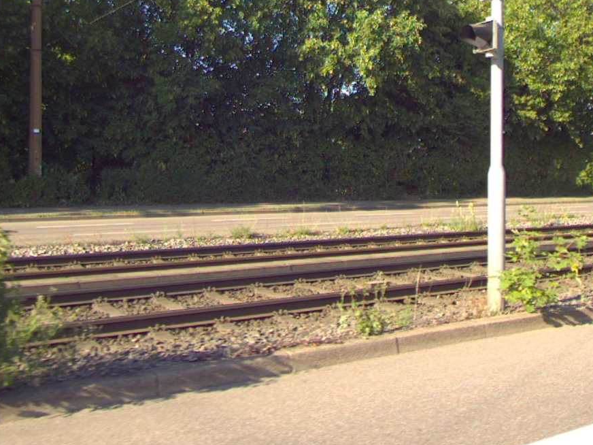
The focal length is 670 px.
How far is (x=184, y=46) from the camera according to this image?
3185cm

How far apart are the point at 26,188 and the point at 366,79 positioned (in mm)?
16052

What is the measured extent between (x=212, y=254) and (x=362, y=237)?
4488 millimetres

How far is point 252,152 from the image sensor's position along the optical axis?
31.0 meters

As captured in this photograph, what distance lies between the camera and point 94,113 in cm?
2825

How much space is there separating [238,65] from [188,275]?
81.2ft

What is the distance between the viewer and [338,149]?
33781 mm

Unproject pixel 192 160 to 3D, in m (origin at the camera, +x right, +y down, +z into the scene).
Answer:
(-4.55, -2.57, 28.76)

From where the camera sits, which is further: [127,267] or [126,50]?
[126,50]

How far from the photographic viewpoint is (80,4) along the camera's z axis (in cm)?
2846

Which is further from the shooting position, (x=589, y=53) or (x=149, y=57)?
(x=589, y=53)

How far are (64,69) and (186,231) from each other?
1617cm

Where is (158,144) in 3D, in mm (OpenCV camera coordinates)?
(-5901, -3198, 28122)

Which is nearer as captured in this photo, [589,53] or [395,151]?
[395,151]

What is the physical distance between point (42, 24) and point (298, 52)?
11.4 m

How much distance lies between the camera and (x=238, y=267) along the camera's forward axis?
9019mm

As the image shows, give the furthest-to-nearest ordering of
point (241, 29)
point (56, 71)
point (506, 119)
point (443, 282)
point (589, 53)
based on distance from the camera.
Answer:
point (589, 53)
point (506, 119)
point (241, 29)
point (56, 71)
point (443, 282)

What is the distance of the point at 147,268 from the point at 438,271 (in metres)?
4.10

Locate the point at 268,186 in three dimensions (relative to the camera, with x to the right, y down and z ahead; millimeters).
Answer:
(-1330, -1662, 31258)

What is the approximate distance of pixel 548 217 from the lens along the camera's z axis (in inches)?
736

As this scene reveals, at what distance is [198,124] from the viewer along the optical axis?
1172 inches

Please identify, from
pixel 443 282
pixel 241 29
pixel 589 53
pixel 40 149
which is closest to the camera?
pixel 443 282

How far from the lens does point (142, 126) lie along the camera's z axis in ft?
93.8
